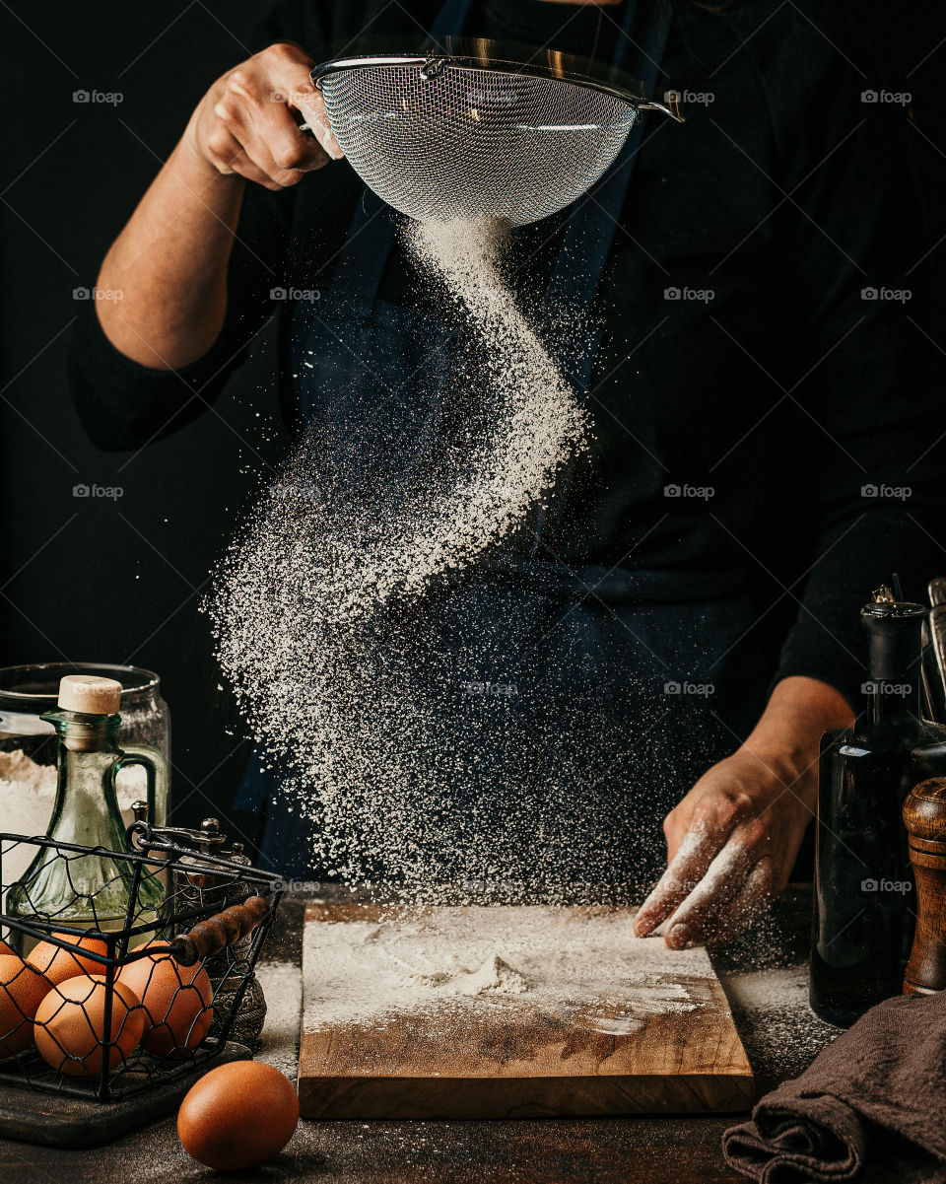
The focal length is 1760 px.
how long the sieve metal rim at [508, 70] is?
7.6 inches
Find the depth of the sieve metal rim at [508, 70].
37.5 inches
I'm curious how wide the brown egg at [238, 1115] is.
1.8 inches
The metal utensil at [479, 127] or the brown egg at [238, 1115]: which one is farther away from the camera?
The metal utensil
